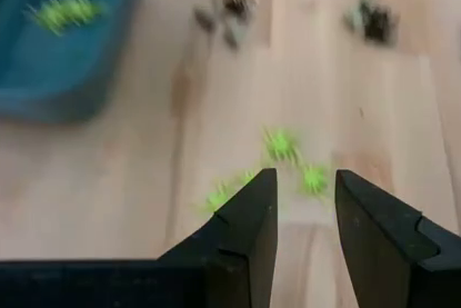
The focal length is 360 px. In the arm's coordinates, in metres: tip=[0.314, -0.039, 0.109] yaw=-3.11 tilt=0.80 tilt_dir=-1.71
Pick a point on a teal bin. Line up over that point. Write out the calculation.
Teal bin: at (19, 72)
Spot straight below the gripper: (259, 237)
Error right in the image ≈ -0.155 m
Error up in the image ≈ 0.096 m
Image right, in the arm's axes = (cos(yaw), sin(yaw)) = (cos(-3.11), sin(-3.11)) = (-1.000, -0.032)
Image up, in the arm's axes = (-sin(yaw), cos(yaw)) = (0.032, -1.000)
Move = error right * image right + error up * image up = -0.155 * (-1.000, -0.032) + 0.096 * (0.032, -1.000) = (0.158, -0.091) m
Target = tip + move = (0.314, -0.039) + (0.158, -0.091) = (0.472, -0.130) m
Length of the move = sqrt(0.158^2 + (-0.091)^2) = 0.182 m
Lined up before moving (within 0.02 m)? 0.182 >= 0.02, so no
